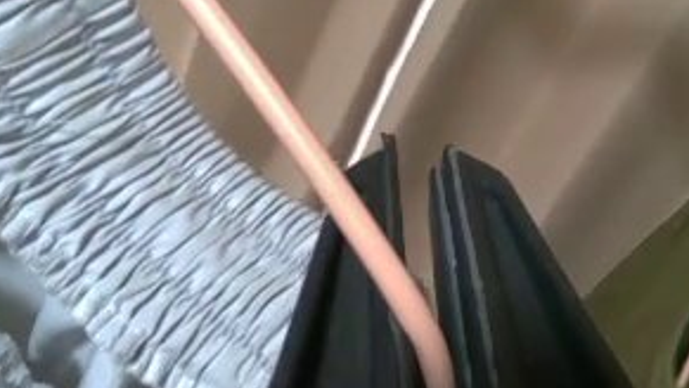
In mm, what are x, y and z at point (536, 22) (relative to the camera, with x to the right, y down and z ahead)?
(160, -142, 637)

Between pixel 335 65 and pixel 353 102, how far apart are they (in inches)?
1.75

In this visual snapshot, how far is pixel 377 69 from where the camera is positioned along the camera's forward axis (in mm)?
752

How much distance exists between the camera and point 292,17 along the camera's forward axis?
2.465 feet

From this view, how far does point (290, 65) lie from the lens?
0.79m

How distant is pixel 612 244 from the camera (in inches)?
27.74

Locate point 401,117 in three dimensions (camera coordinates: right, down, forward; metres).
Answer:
(0.057, -0.075, 0.760)

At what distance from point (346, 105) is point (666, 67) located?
316mm

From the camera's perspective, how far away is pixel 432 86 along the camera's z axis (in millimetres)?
725

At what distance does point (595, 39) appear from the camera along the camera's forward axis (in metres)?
0.62

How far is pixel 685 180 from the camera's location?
0.63 meters

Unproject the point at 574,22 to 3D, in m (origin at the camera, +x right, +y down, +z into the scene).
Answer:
(0.187, -0.139, 0.620)

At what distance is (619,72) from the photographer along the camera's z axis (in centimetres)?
62.1

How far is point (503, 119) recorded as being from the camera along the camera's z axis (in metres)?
0.70
